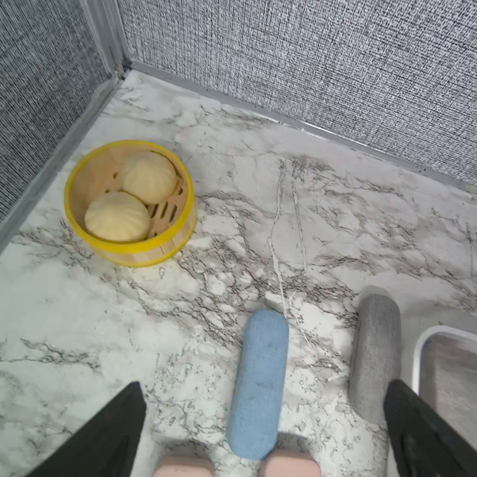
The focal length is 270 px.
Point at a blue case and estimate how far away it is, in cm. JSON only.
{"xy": [257, 398], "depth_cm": 31.3}
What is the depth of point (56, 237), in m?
0.378
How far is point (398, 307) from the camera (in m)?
0.393
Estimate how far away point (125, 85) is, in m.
0.501
